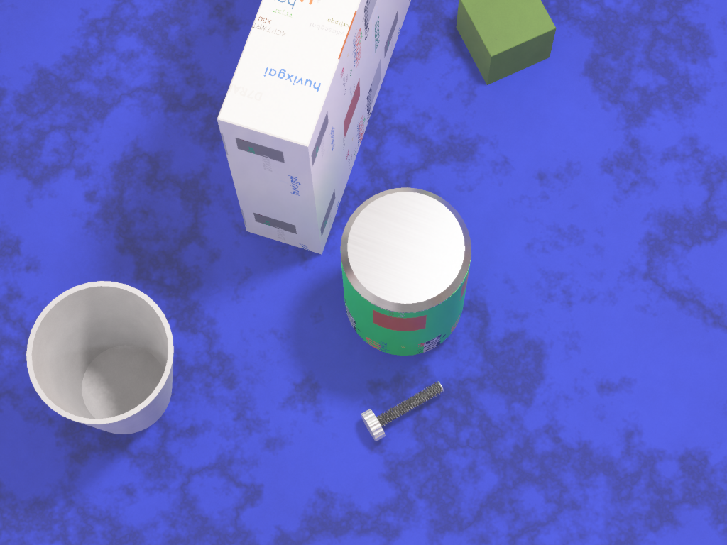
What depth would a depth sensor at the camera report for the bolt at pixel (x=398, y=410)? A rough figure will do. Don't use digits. One hundred centimetres.
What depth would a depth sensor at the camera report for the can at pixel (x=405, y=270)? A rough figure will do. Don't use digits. Ninety-three centimetres.
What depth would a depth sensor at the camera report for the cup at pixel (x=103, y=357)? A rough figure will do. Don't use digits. One hundred two centimetres.
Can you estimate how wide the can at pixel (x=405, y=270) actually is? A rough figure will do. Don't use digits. Seven centimetres.
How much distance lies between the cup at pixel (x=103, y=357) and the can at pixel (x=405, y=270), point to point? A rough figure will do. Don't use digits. Twenty-two centimetres.
